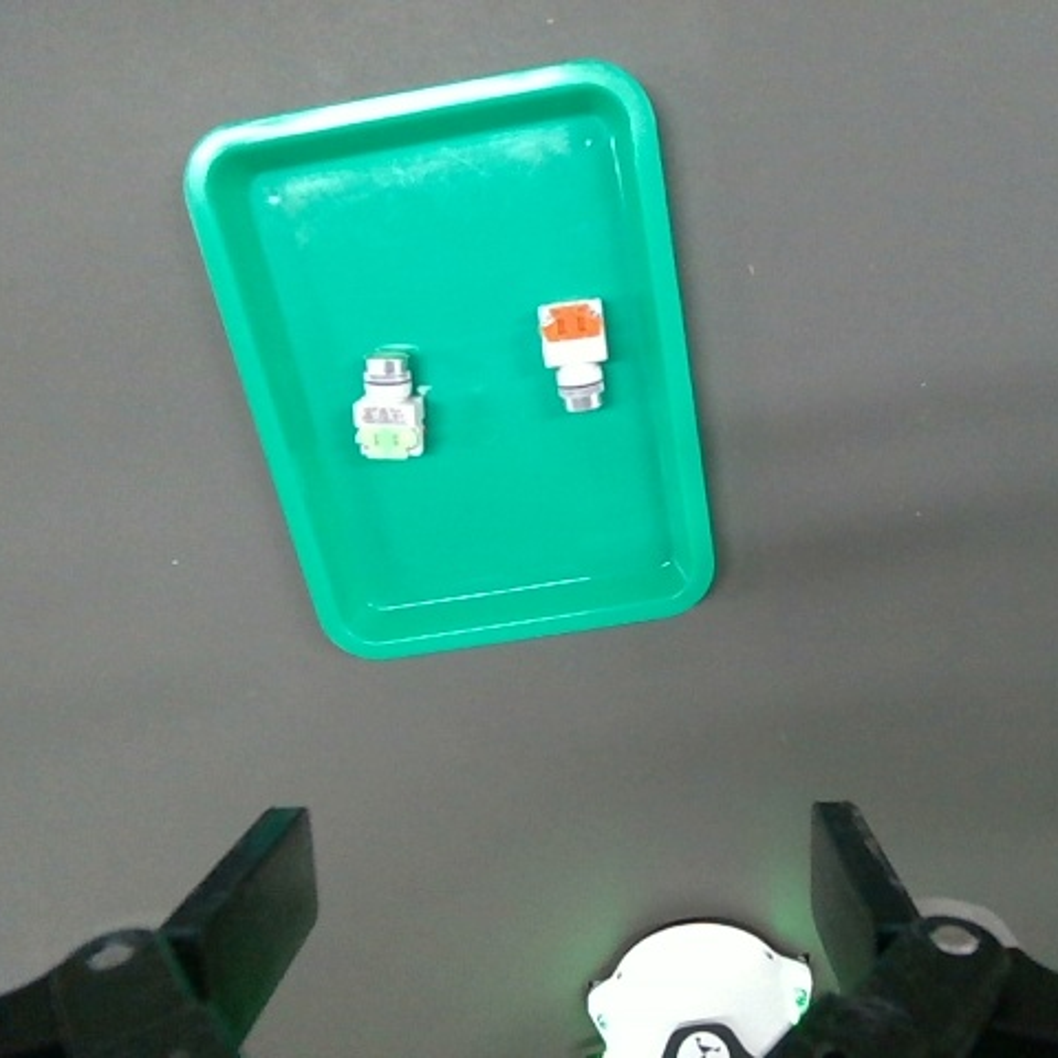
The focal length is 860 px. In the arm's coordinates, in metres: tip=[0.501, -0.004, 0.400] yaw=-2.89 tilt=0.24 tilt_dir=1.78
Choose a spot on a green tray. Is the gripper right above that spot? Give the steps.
Green tray: pixel (415, 219)
Where the gripper would land: (607, 430)
Error right in the picture ≈ -0.110 m
Error up in the picture ≈ 0.129 m
Picture right, in the arm's axes = (cos(yaw), sin(yaw)) = (cos(-2.89), sin(-2.89)) = (-0.969, -0.249)
Picture up, in the arm's axes = (-sin(yaw), cos(yaw)) = (0.249, -0.969)
Move = error right * picture right + error up * picture up = -0.110 * (-0.969, -0.249) + 0.129 * (0.249, -0.969) = (0.139, -0.098) m
Goal = tip + move = (0.501, -0.004) + (0.139, -0.098) = (0.640, -0.102) m
Distance to move = sqrt(0.139^2 + (-0.098)^2) = 0.170 m
Lined up (within 0.02 m)? 0.170 >= 0.02, so no
